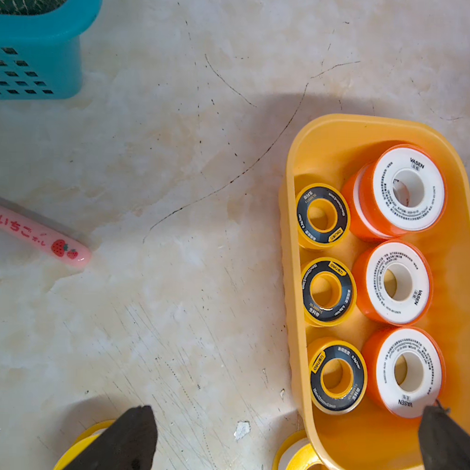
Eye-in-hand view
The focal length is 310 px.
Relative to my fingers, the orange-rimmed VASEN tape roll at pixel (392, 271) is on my right.
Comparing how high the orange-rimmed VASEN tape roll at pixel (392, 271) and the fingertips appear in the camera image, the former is higher.
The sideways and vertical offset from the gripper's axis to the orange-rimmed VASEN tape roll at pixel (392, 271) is 10.6 centimeters right and 5.7 centimeters down.
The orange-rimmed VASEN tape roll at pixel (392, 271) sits 28.7 centimeters from the camera.
